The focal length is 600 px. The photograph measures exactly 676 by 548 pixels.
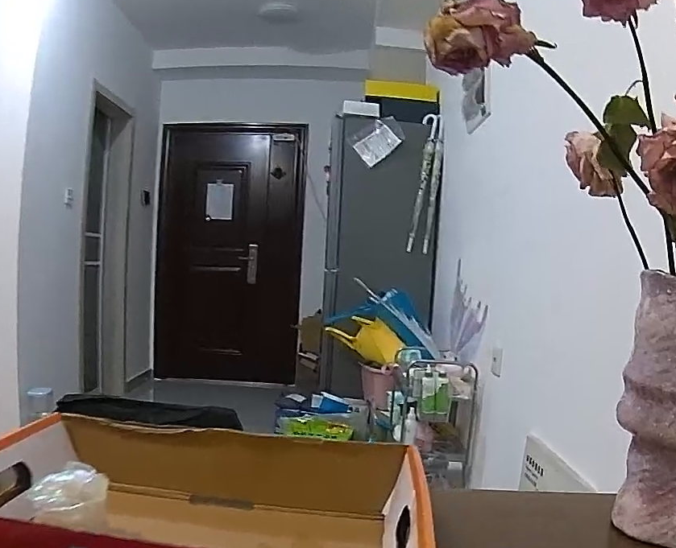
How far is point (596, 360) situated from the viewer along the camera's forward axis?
3.778ft

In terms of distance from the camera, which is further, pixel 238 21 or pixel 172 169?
pixel 172 169

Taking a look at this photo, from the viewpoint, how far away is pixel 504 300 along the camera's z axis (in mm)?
1843

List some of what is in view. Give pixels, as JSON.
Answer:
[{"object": "cardboard box", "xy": [213, 541]}]

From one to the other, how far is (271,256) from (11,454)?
4.414 m

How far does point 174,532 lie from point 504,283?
1.570 metres

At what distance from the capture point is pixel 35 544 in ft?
0.899

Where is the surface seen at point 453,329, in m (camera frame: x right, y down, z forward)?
(0.488, 0.225, 2.518)

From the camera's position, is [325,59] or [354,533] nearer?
[354,533]

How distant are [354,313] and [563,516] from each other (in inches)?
92.63

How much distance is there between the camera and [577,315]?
1278mm

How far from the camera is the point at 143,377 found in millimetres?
4661

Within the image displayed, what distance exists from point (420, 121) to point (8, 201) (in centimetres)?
209.3

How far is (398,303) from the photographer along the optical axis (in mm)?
2683

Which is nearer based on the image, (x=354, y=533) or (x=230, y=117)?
(x=354, y=533)

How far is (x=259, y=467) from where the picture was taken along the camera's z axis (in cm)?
49.3

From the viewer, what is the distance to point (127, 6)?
11.882 feet

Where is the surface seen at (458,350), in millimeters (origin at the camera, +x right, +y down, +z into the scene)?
(488, 297, 2379)
